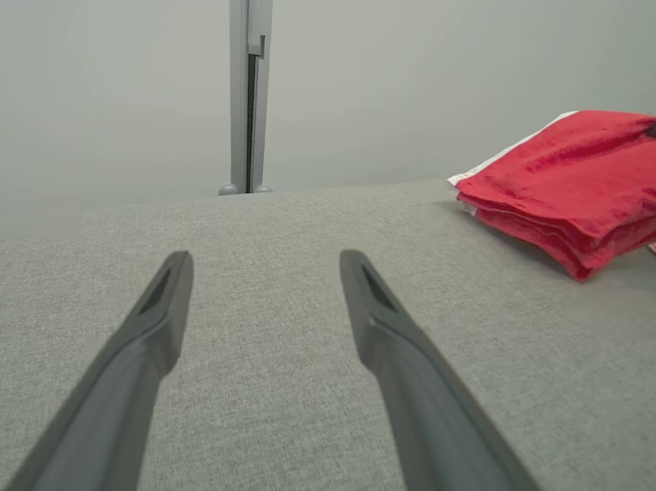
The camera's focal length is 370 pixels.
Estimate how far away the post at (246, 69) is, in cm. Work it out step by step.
True size ~ 6.6 cm
Endpoints: (230, 69), (268, 71)
Size in pixels = sqrt((268 - 230)**2 + (71 - 69)**2) = 38 px
Distance from the camera = focal length * true size / size in pixels = 370 * 6.6 / 38 = 64.3 cm
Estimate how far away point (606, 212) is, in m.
0.274
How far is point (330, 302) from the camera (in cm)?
25.1
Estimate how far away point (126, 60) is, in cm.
59.2
